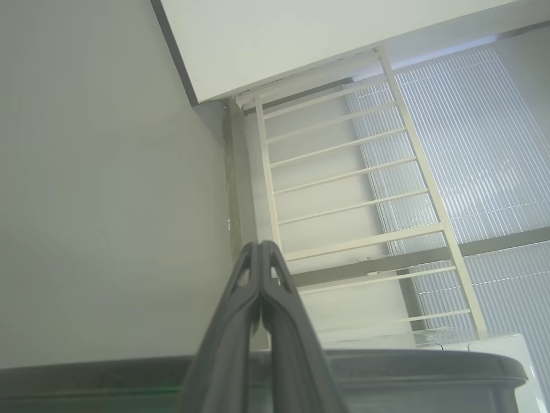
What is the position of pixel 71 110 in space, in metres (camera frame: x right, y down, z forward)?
(-0.494, -0.233, 0.641)

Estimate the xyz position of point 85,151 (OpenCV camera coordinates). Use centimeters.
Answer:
(-46.3, -13.5, 65.4)

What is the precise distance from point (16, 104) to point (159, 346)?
0.64 metres

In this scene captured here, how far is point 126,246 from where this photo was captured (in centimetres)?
70.5

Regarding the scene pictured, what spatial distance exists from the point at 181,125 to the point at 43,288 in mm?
776

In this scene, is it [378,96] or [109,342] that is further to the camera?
[378,96]

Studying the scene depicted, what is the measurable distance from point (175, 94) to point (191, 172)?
34.8 cm

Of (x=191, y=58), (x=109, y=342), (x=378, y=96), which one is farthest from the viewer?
(x=378, y=96)

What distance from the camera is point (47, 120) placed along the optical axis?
0.58m

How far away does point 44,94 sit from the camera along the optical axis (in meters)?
0.58

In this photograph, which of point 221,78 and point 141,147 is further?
point 221,78

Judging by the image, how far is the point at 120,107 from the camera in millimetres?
799

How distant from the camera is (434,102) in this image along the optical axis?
1.59m

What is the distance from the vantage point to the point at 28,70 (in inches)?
21.98

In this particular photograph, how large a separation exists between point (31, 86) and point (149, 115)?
38.6 centimetres

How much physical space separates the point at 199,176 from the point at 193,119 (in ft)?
0.93

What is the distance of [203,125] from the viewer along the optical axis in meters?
1.29

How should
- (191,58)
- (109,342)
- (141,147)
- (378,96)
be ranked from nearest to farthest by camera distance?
(109,342)
(141,147)
(191,58)
(378,96)

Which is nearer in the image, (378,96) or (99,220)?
(99,220)

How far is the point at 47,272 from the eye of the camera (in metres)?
0.51

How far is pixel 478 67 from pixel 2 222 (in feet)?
7.17

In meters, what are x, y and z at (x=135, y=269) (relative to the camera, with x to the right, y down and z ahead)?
(-0.361, 0.164, 0.712)

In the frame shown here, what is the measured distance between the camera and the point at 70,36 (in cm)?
68.4
